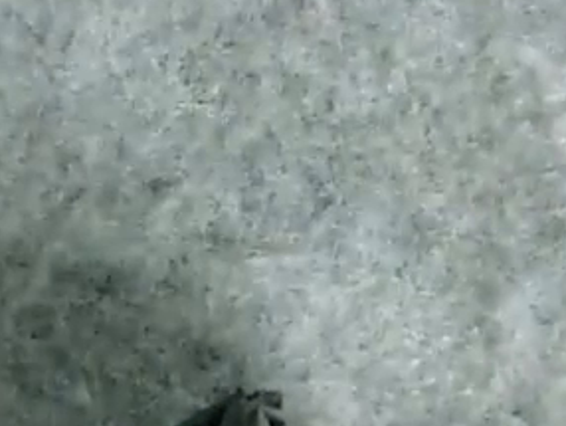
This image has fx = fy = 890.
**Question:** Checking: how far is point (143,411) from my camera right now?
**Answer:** The camera is 12.6 centimeters from point (143,411).

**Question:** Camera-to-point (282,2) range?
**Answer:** About 13.4 centimeters.

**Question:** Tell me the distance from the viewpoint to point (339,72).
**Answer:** Close to 13.3 centimeters.

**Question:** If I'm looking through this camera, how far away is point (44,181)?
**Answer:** I'd estimate 13.0 centimeters.

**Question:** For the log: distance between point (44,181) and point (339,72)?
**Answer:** Just about 4.6 centimeters.

